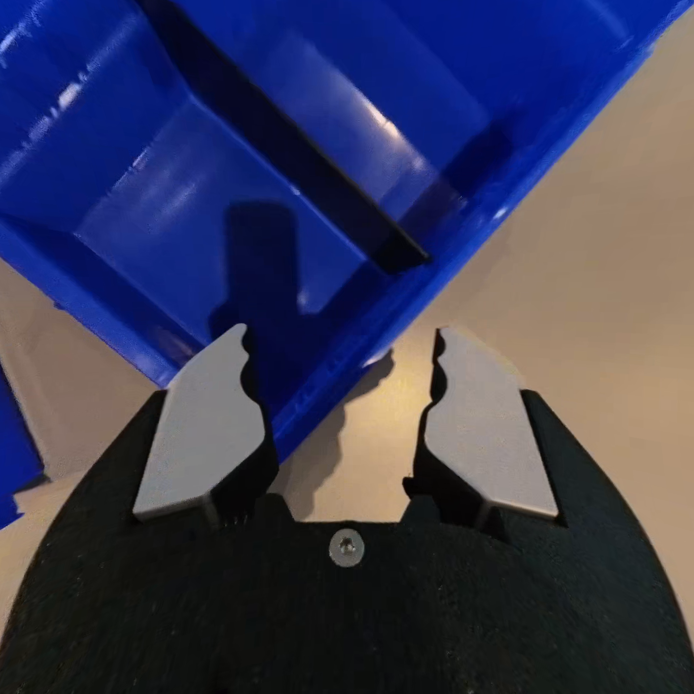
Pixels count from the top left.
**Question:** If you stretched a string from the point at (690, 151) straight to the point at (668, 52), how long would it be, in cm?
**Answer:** Around 7.1 cm, point to point.

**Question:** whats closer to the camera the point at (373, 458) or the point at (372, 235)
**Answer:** Should be the point at (372, 235).

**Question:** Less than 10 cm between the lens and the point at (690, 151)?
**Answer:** nope

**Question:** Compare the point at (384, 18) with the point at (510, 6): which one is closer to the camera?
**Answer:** Going with the point at (510, 6).

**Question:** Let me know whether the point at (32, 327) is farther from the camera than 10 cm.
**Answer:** yep

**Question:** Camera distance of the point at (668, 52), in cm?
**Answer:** 21.1 cm.

